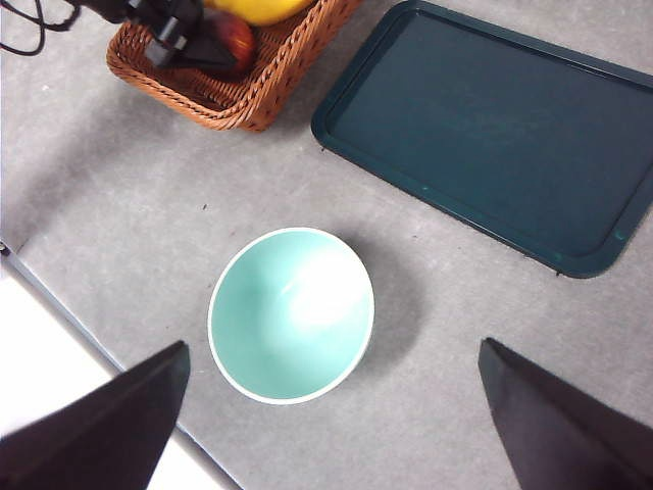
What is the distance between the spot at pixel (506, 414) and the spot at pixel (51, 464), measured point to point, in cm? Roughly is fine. 9 cm
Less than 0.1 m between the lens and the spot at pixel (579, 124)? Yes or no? no
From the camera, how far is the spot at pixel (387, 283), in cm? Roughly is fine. 36 cm
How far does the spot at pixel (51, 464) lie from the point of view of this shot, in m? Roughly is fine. 0.07 m
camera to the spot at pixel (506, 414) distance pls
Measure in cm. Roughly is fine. 11 cm
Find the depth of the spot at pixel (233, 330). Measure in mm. 340 mm
